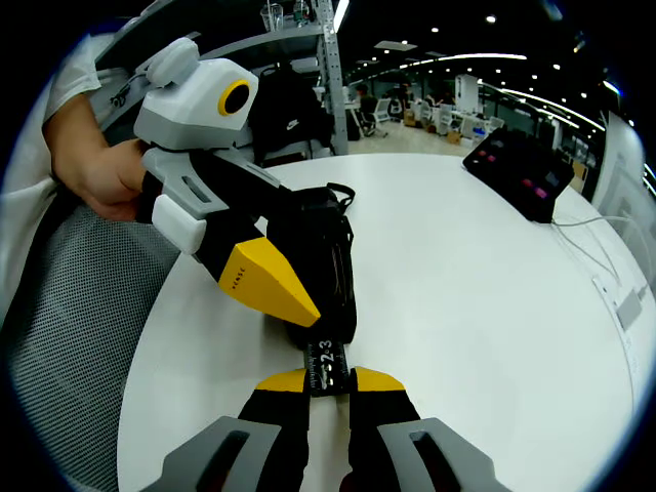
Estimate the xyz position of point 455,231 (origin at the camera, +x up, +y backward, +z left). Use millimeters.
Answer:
(35, -227, -148)

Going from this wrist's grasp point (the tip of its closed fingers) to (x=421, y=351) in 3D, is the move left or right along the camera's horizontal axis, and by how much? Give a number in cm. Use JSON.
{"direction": "right", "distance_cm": 5.9}

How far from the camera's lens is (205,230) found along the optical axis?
83 mm

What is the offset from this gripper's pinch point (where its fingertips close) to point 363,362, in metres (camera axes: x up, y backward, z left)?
(-0.007, -0.010, -0.018)

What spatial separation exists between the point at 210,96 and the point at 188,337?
0.609 ft

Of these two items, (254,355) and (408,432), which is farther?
(254,355)

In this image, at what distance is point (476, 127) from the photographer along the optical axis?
2.72 metres

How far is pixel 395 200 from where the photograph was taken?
0.29 meters

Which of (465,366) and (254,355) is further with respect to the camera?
(254,355)

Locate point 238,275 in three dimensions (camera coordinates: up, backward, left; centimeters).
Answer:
(-0.6, -8.8, 4.0)

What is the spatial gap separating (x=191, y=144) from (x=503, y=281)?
269 mm

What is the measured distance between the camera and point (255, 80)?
8.9 cm

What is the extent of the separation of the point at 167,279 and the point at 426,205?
36.5 cm

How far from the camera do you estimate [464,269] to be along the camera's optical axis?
0.18 m

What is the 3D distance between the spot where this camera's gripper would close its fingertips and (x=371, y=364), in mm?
25

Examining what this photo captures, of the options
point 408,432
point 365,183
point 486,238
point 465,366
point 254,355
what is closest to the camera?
point 408,432

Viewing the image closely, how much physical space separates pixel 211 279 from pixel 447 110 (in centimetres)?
447.3

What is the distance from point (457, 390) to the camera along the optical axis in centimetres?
10.4

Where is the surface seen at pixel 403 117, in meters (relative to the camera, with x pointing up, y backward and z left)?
(3.423, -4.164, -1.726)

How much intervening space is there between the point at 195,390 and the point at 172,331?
0.07 metres

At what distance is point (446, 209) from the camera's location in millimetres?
264

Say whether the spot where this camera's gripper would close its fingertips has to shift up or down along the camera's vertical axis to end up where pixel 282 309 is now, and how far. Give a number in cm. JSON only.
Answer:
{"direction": "up", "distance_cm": 4.0}

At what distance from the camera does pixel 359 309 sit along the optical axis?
16.7 centimetres

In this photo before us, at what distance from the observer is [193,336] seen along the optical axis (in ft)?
0.51

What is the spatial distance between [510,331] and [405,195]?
0.794 ft

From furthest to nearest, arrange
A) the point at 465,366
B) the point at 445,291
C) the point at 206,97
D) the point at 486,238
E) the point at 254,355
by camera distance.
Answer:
1. the point at 486,238
2. the point at 445,291
3. the point at 254,355
4. the point at 465,366
5. the point at 206,97

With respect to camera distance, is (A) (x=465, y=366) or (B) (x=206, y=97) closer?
(B) (x=206, y=97)
